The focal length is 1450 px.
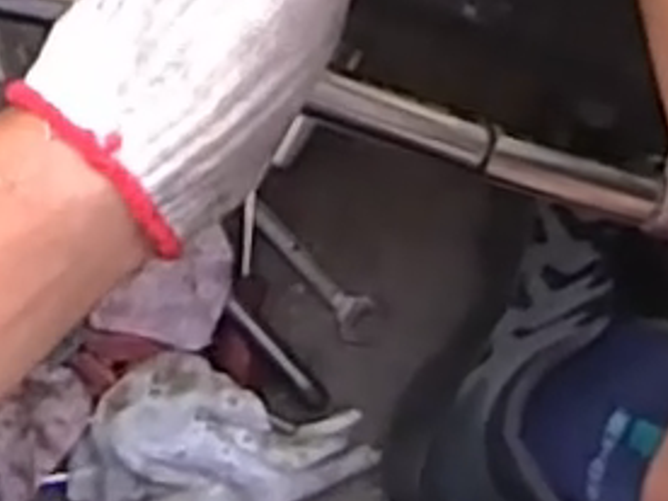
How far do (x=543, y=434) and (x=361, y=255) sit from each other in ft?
0.561

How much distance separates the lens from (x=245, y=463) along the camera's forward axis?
76.6 centimetres

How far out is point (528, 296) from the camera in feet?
2.551

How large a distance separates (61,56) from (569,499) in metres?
0.477

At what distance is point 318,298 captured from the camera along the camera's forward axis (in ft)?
2.728

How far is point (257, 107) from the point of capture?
0.309 m

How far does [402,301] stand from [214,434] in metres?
0.151

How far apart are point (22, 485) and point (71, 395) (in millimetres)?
57

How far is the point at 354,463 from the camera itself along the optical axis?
2.707 feet

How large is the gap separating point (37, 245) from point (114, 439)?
1.539 feet

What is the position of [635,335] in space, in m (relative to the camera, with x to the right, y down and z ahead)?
(0.143, 0.040, 0.715)

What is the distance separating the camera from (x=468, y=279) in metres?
0.836

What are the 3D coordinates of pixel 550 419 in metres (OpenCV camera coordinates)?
(0.106, 0.083, 0.735)

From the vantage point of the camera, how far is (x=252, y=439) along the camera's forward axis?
2.570 ft

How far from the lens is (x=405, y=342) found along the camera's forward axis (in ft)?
2.781

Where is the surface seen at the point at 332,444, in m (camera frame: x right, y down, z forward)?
(-0.002, 0.105, 0.797)

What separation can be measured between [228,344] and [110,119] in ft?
1.617

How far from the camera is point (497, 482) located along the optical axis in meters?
0.739
